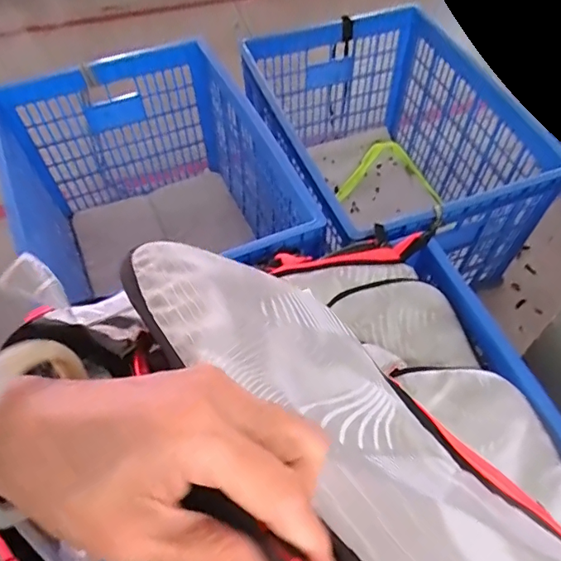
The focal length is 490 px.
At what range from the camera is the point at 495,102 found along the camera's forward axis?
1353 millimetres

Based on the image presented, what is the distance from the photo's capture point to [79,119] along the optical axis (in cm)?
146.9

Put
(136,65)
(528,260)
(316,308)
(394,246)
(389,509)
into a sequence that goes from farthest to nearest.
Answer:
(528,260), (136,65), (394,246), (316,308), (389,509)

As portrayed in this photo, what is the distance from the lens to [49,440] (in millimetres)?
159

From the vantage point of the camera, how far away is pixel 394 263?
39.43 inches

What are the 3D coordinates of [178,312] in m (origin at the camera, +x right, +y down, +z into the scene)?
(-0.065, 0.021, 0.316)

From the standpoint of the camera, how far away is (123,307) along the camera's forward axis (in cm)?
41.1

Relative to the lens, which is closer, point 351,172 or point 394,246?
point 394,246

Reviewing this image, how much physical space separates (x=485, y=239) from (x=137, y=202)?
3.820 feet

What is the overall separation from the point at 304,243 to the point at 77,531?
98.0 centimetres

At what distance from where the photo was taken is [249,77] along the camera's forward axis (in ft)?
4.76

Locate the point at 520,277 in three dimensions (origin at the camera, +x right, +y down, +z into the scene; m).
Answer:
(0.765, -0.009, 1.518)

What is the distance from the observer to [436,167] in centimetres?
168.6

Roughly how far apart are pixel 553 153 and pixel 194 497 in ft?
4.33

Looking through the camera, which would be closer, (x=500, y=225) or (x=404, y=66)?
(x=500, y=225)

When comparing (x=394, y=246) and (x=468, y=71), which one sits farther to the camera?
(x=468, y=71)

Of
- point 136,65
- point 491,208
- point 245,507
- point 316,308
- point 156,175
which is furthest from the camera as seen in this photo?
point 156,175

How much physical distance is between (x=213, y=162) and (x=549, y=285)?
3.886 ft

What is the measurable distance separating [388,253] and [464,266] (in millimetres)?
459

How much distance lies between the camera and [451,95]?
1521 millimetres

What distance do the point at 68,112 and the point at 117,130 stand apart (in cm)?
14.6

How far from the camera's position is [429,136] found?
1678mm

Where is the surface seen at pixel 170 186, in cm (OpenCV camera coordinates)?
(-38.7, -32.9, 177.3)
